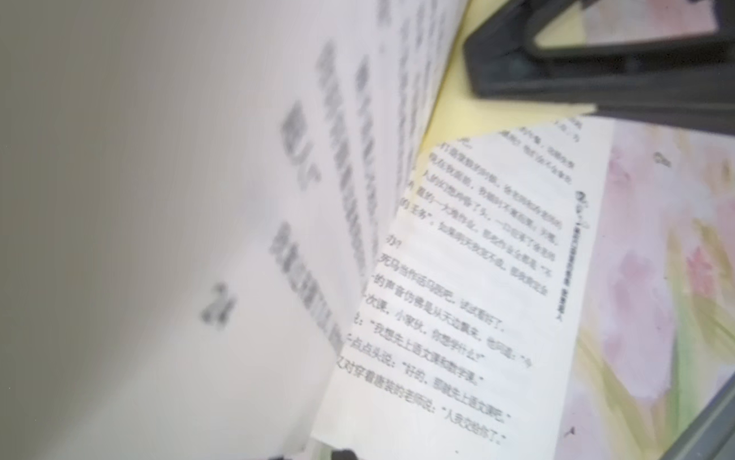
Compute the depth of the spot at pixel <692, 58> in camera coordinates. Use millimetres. I'd say 91 millimetres.
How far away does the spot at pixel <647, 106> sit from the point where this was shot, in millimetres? 102 millimetres.
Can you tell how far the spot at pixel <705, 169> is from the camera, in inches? It's about 11.3 inches away.
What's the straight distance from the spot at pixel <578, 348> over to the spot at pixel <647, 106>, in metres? Around 0.133 metres, point to point.
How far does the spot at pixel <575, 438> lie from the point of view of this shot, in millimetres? Roughly 189 millimetres.
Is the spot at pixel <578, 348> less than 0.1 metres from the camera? nope
